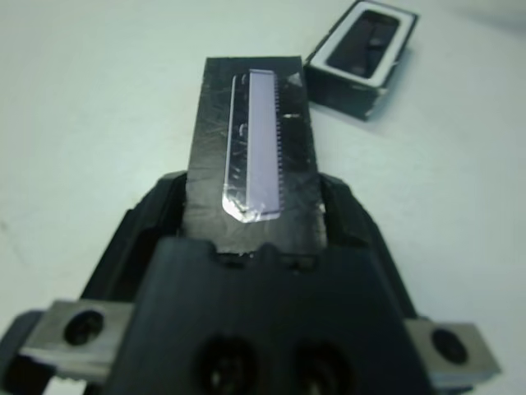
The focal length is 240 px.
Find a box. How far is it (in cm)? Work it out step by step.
Pixel: (349, 69)
Edges: (323, 40), (393, 70)
Size in pixels = √((393 − 323)² + (70 − 40)²) = 76 px
Physical size ≈ 4.8 cm
Depth = focal length × physical size ÷ size in pixels = 240 × 4.8 ÷ 76 = 15.2 cm
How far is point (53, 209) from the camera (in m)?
0.120
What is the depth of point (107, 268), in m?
0.065
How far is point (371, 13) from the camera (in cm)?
17.9
